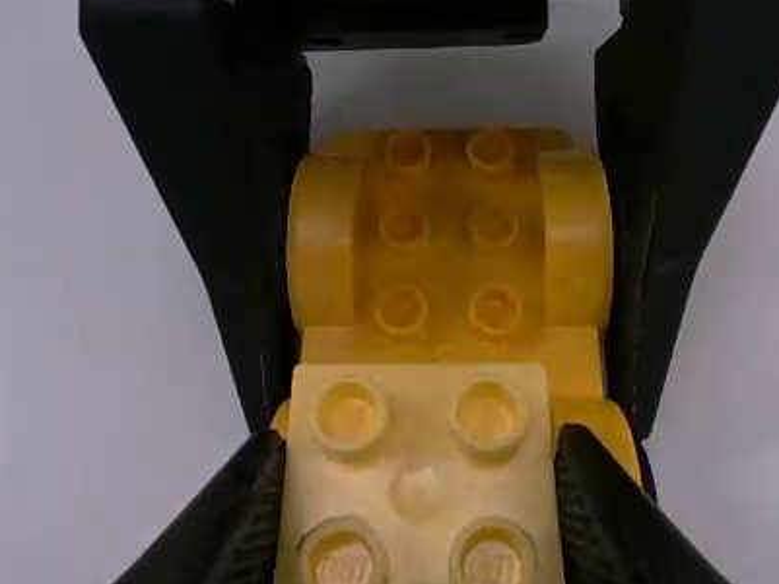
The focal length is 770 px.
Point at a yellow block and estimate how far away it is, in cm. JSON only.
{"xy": [418, 542], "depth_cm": 8.6}
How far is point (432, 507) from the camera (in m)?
0.09
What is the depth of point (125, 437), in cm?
14.6
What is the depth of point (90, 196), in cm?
17.5
